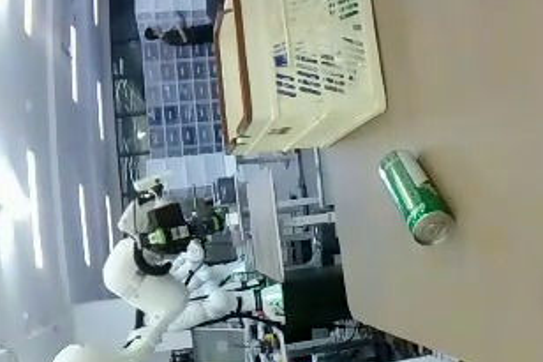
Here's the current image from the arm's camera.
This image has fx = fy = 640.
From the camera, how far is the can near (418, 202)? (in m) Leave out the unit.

0.729

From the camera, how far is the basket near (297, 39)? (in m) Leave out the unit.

0.879

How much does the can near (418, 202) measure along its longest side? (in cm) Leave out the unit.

13.0

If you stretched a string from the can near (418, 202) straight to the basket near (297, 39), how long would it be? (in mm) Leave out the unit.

313

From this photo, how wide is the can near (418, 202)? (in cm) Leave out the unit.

5.3

